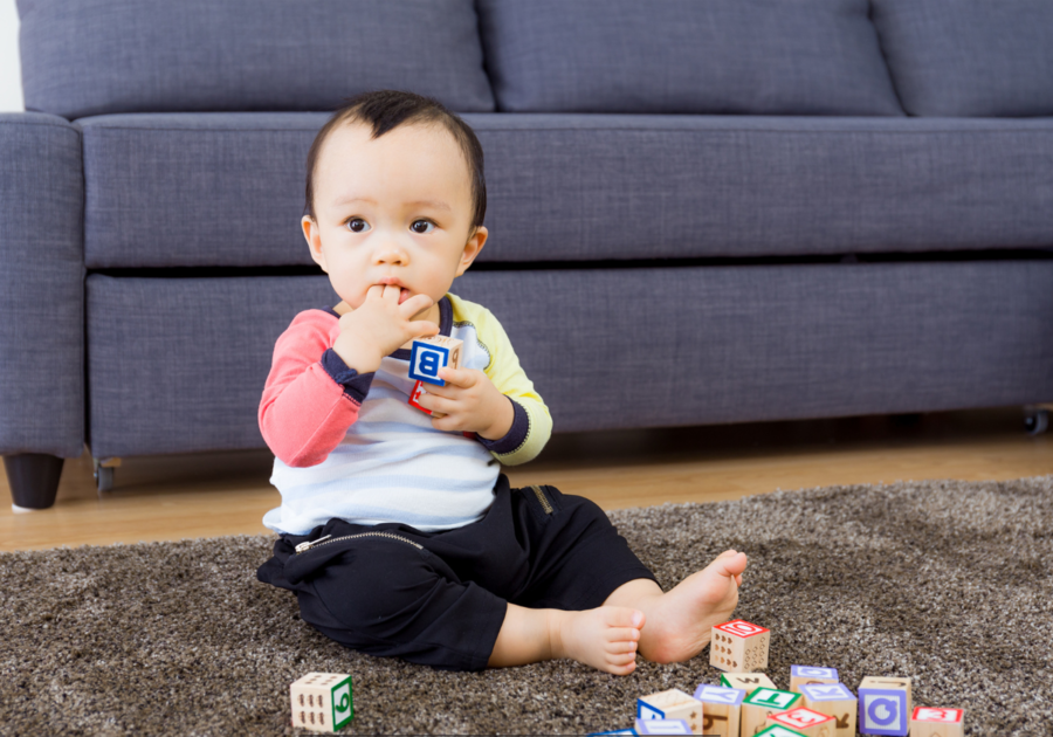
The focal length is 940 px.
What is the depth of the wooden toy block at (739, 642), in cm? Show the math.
Endpoints: (710, 644), (769, 644)
Physical size ~ 4.3 cm
Size in pixels = 769 - 710 = 59 px
Distance = focal length * physical size / size in pixels = 940 * 4.3 / 59 = 68.5 cm
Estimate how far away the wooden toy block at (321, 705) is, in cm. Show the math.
Endpoints: (290, 703), (353, 703)
Physical size ~ 4.0 cm
Size in pixels = 353 - 290 = 63 px
Distance = focal length * physical size / size in pixels = 940 * 4.0 / 63 = 59.7 cm
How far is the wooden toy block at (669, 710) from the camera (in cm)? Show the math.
Endpoints: (638, 698), (702, 717)
Physical size ~ 4.1 cm
Size in pixels = sqrt((702 - 638)**2 + (717 - 698)**2) = 67 px
Distance = focal length * physical size / size in pixels = 940 * 4.1 / 67 = 57.5 cm
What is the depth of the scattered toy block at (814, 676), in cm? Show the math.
Endpoints: (790, 677), (838, 677)
Physical size ~ 3.4 cm
Size in pixels = 838 - 790 = 48 px
Distance = focal length * physical size / size in pixels = 940 * 3.4 / 48 = 66.6 cm
